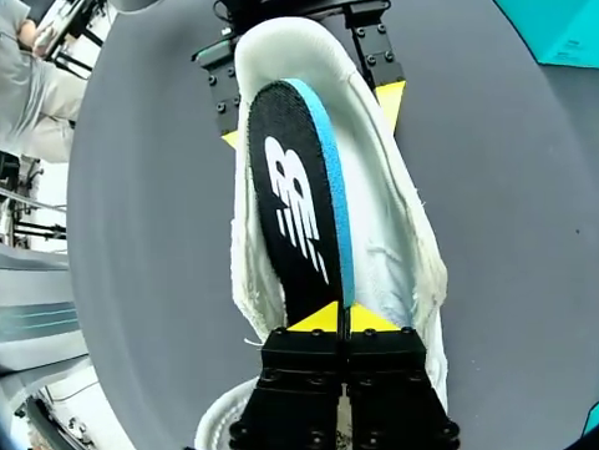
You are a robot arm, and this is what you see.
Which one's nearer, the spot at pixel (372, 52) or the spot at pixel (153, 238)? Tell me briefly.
That would be the spot at pixel (372, 52).
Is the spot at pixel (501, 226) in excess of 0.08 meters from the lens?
yes
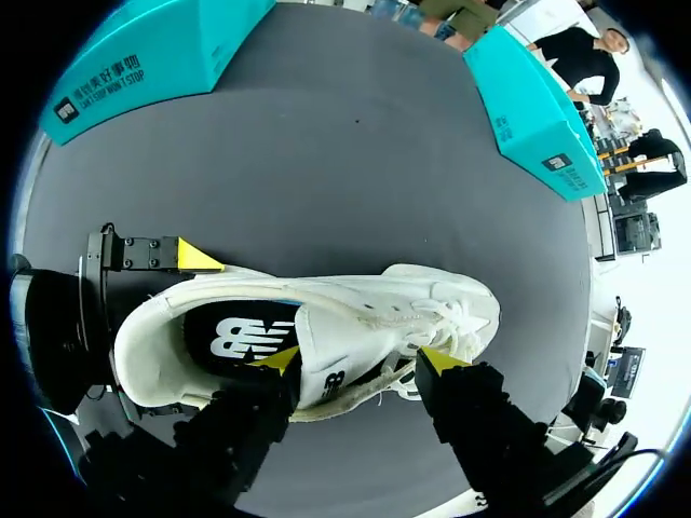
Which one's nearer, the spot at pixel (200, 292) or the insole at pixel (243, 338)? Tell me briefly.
That would be the spot at pixel (200, 292).
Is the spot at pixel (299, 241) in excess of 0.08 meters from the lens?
yes
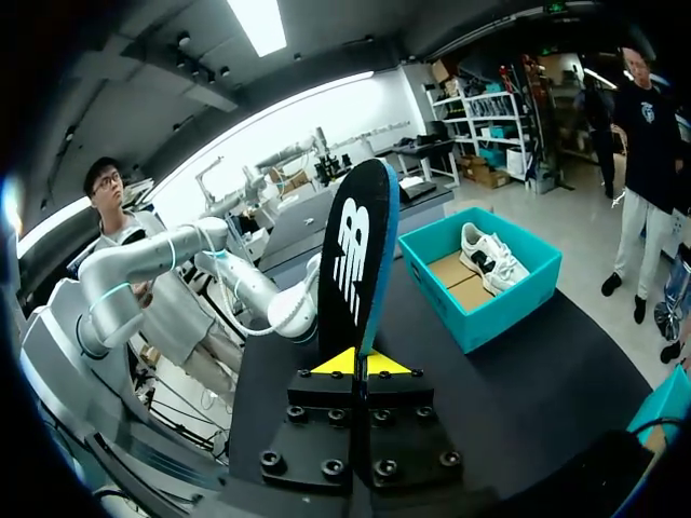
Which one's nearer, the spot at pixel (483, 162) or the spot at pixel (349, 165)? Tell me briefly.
That would be the spot at pixel (483, 162).
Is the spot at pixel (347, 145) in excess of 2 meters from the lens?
yes
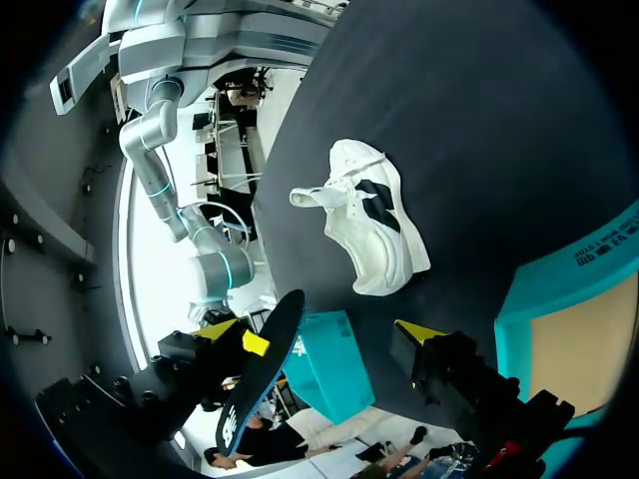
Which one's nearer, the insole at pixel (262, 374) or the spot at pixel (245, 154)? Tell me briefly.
That would be the insole at pixel (262, 374).
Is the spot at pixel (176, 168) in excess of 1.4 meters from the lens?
yes
